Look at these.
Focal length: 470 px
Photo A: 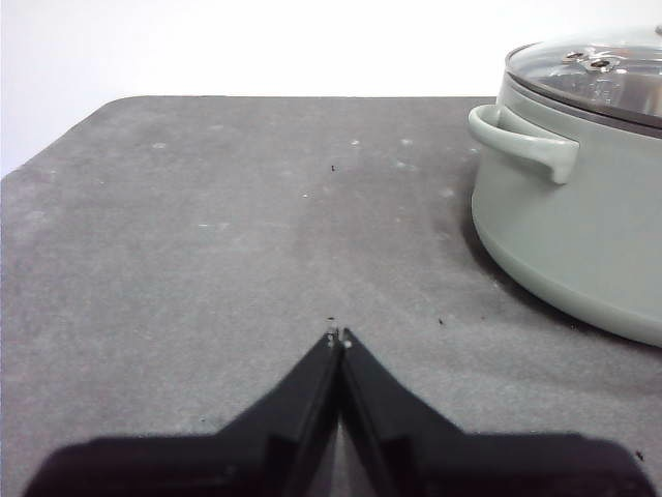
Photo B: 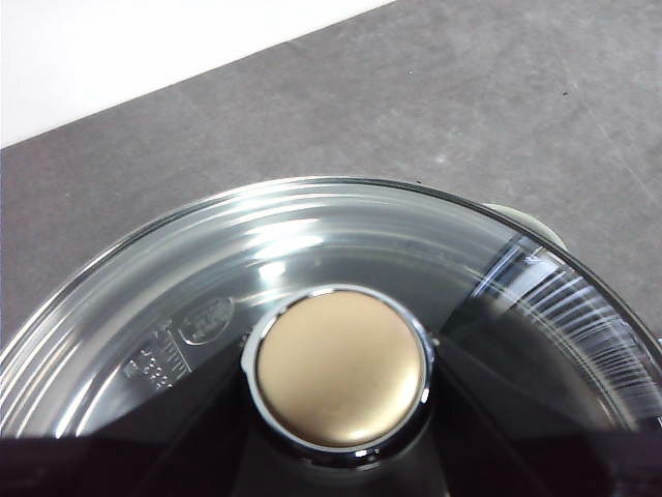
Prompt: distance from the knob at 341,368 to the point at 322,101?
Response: roughly 453 millimeters

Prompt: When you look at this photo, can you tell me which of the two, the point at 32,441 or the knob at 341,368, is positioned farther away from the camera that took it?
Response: the knob at 341,368

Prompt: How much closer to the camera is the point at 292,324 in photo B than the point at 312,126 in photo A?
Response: 530 millimeters

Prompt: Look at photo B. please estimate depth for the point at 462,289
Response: roughly 166 millimeters

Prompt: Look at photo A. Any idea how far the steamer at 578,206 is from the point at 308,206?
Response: roughly 245 millimeters

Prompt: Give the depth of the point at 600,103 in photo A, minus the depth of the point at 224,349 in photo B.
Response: 126 millimeters

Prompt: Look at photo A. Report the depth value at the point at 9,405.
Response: roughly 249 millimeters

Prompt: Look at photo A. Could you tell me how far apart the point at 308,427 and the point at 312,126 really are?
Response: roughly 588 millimeters

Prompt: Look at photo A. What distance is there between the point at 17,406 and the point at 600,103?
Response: roughly 342 millimeters

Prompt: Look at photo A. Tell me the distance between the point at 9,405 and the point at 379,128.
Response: roughly 508 millimeters

